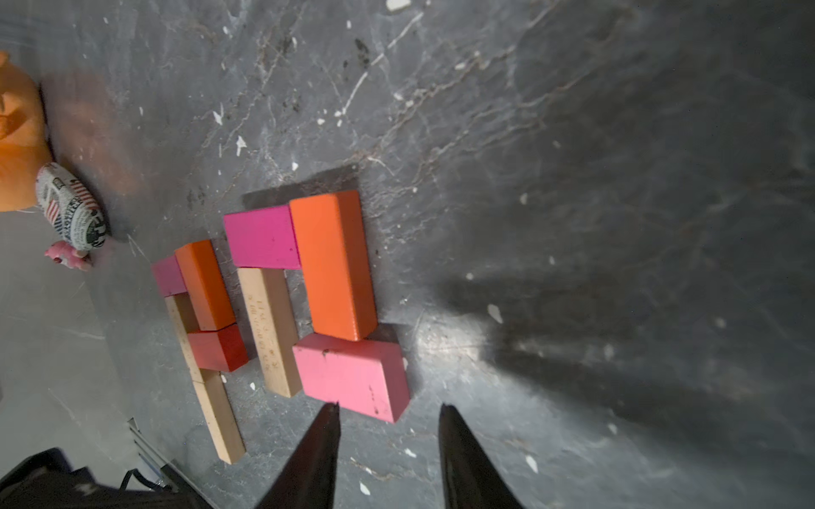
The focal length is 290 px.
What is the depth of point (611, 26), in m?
0.07
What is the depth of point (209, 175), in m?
0.19
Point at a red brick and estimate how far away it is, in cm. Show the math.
Location: (219, 349)
Edge pixels: (215, 331), (223, 371)
Apparent size = √((223 − 215)² + (371 − 331)²) = 41 px
Physical size ≈ 3.0 cm
Distance from the camera = focal length × physical size / apparent size = 290 × 3.0 / 41 = 21.2 cm
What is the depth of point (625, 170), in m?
0.08
